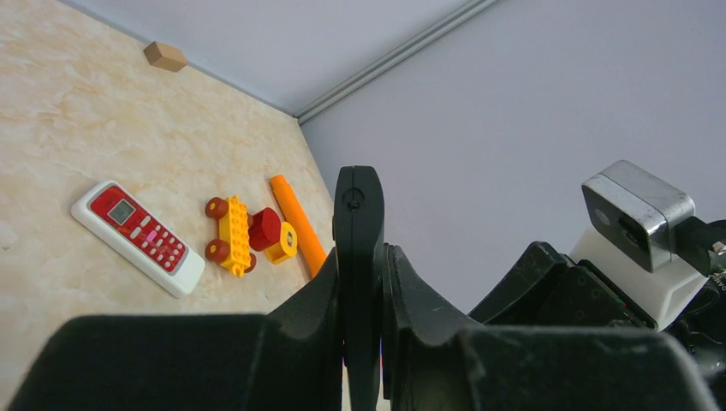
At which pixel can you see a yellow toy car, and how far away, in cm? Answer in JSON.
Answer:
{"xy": [244, 235], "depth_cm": 47.9}

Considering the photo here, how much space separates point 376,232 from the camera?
0.102 metres

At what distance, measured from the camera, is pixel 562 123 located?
789 millimetres

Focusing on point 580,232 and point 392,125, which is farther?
point 392,125

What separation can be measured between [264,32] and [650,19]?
30.33 inches

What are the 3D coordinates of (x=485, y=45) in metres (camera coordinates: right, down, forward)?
(0.270, -0.370, 0.852)

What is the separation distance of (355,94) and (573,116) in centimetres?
50.8

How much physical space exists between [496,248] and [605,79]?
421 millimetres

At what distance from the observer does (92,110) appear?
395 millimetres

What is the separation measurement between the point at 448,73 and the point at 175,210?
685mm

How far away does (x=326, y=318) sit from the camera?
0.084 meters

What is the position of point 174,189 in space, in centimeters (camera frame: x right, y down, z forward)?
(-23.8, -1.9, 44.8)

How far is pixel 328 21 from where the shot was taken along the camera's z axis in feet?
2.313

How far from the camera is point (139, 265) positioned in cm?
35.2

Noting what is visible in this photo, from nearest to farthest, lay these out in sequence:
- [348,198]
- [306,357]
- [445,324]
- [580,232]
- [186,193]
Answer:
[306,357], [445,324], [348,198], [186,193], [580,232]

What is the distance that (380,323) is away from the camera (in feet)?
0.378

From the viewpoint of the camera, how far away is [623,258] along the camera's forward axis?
7.49 inches

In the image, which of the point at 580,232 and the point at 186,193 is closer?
the point at 186,193
